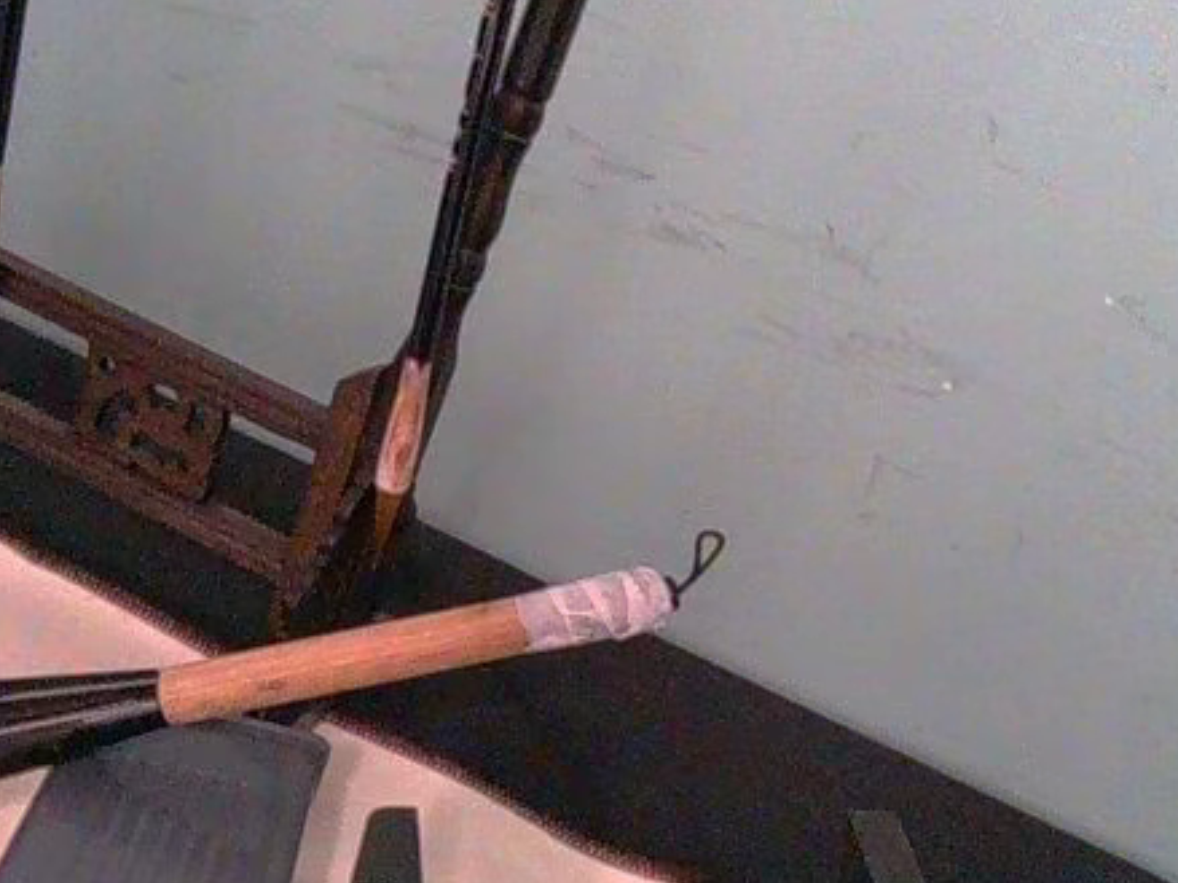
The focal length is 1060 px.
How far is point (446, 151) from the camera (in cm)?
43.7
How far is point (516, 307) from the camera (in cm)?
45.2
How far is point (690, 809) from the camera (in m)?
0.379
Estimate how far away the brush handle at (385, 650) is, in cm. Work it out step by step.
True span ≈ 11.4 cm
Endpoints: (160, 695), (670, 595)
Span in pixels = sqrt((670 - 160)^2 + (695 - 595)^2) = 520 px
Distance = focal length * true span / span in pixels = 1060 * 11.4 / 520 = 23.2 cm
